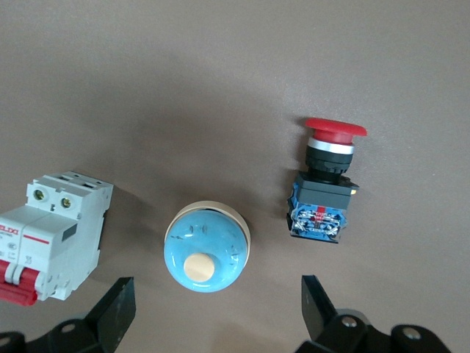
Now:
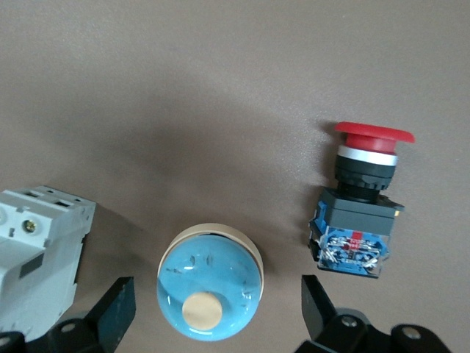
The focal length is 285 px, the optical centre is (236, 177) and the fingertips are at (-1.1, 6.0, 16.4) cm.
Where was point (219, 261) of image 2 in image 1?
[212, 230]
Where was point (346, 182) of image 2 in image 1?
[313, 167]
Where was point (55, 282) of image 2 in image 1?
[85, 247]
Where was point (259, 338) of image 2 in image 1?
[246, 291]
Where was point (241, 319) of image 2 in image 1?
[231, 275]
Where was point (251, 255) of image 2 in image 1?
[239, 225]
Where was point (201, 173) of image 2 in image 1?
[199, 159]
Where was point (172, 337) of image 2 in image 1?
[177, 290]
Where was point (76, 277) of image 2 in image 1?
[99, 245]
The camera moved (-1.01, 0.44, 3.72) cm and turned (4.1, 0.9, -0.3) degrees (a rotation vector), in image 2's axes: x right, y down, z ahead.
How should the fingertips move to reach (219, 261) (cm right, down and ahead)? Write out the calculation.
In image 1: (212, 230)
Lens distortion: small
With the camera's turn undone = (212, 230) rotated by (-4.1, -0.9, 0.3) degrees = (207, 251)
Disparity in x = 207 - 219 = -12 px
Pixels from centre = 207 - 236 = -29 px
Depth = (focal length * move right - pixels from centre * move ahead) / disparity = (285 * (-1.01) - (-29) * 3.72) / (-12) = (-287.85 - (-107.88)) / (-12) = -179.97 / (-12) = 15.0 cm
Right of the camera = (x - centre x) * depth / focal length = (219 - 236) * 15.0 / 285 = -0.9 cm
Down from the camera = (y - centre y) * depth / focal length = (261 - 177) * 15.0 / 285 = 4.4 cm
Offset = (right, down, depth) - fingertips = (-0.9, 4.4, 15.0) - (-1.1, 6.0, 16.4) = (0.2, -1.6, -1.4) cm
Between the fingers? maybe
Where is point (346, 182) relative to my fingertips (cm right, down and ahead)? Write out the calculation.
In image 1: (313, 167)
Lens distortion: small
With the camera's turn undone = (313, 167) rotated by (-4.1, -0.9, 0.3) degrees = (308, 188)
Disparity in x = 308 - 346 = -38 px
Pixels from centre = 308 - 236 = 72 px
Depth = (focal length * move right - pixels from centre * move ahead) / disparity = (285 * (-1.01) - 72 * 3.72) / (-38) = (-287.85 - 267.84) / (-38) = -555.69 / (-38) = 14.6 cm
Right of the camera = (x - centre x) * depth / focal length = (346 - 236) * 14.6 / 285 = 5.6 cm
Down from the camera = (y - centre y) * depth / focal length = (182 - 177) * 14.6 / 285 = 0.3 cm
Offset = (right, down, depth) - fingertips = (5.6, 0.3, 14.6) - (-1.1, 6.0, 16.4) = (6.7, -5.7, -1.8) cm
Between the fingers? no
